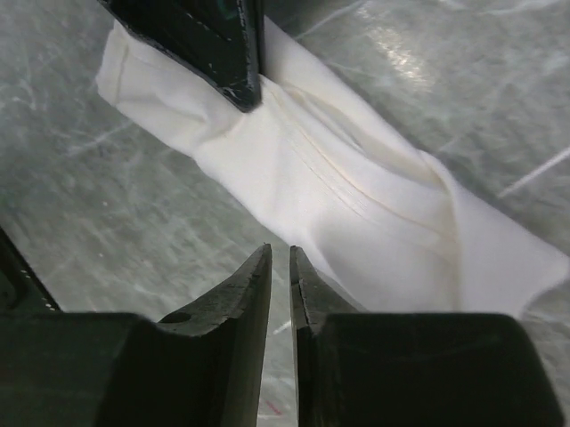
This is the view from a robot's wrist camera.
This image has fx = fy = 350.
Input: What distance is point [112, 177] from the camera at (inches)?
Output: 10.1
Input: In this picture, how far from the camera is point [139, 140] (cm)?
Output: 24.0
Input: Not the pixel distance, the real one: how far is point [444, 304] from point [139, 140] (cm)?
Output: 21.8
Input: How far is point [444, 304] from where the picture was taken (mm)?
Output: 187
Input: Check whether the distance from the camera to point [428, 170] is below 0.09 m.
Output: no
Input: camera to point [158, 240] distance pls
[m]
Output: 0.254
